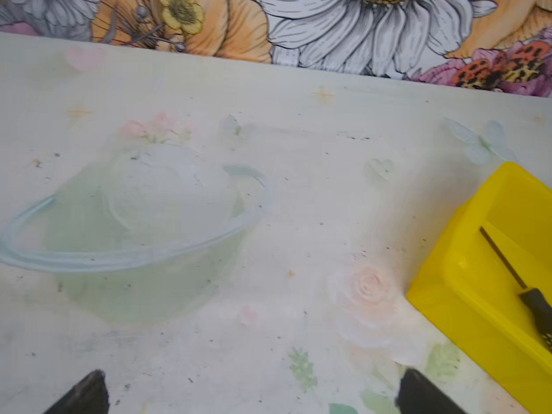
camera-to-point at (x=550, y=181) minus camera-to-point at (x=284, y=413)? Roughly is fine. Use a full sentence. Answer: From the viewpoint, the point at (x=550, y=181) is farther than the point at (x=284, y=413) by approximately 222 millimeters.
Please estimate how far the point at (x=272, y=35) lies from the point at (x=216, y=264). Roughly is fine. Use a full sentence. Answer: The straight-line distance between the point at (x=272, y=35) and the point at (x=216, y=264) is 329 millimeters.
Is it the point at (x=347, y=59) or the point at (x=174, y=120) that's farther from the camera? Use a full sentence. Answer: Comparing the point at (x=347, y=59) with the point at (x=174, y=120), the object at greater depth is the point at (x=347, y=59).
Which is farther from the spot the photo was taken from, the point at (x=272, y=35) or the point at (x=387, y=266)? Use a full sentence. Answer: From the camera's viewpoint, the farther of the point at (x=272, y=35) and the point at (x=387, y=266) is the point at (x=272, y=35).
